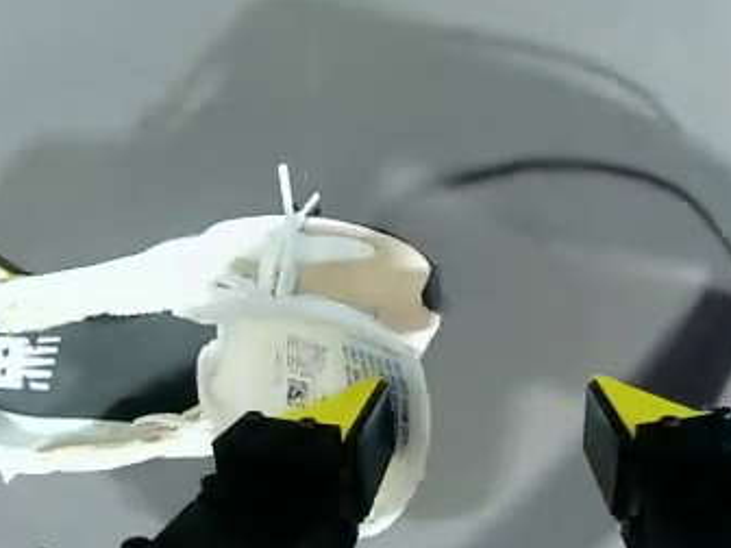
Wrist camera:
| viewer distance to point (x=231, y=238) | 0.224 m. |
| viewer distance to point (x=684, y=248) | 0.283 m. |
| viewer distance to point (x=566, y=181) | 0.266 m. |
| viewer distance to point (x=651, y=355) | 0.283 m. |
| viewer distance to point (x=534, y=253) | 0.265 m. |
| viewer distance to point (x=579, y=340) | 0.273 m. |
